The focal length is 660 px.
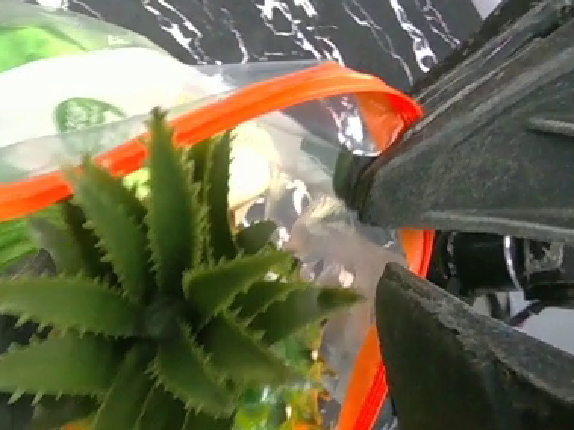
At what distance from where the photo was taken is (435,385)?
0.360ft

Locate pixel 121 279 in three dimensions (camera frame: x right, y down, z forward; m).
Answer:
(-0.032, 0.012, 0.123)

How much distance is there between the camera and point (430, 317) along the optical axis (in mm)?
112

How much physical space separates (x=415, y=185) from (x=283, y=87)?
3.2 cm

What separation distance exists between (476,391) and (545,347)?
1.4cm

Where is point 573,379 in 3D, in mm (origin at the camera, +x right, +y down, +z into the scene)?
(34, 20, 84)

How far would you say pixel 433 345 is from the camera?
0.110 m

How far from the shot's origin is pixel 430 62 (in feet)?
2.010

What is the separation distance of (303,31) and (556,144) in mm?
392

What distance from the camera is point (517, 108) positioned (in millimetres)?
127

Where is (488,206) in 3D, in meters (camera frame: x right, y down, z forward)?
(0.040, -0.002, 0.137)

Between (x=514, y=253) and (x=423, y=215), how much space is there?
0.423 meters

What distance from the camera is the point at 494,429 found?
0.087 m

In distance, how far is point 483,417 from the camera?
90mm

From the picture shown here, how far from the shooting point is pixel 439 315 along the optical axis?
0.109m

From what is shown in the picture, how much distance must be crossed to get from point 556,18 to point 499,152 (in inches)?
1.18

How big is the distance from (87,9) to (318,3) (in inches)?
8.14

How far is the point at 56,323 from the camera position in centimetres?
11.7
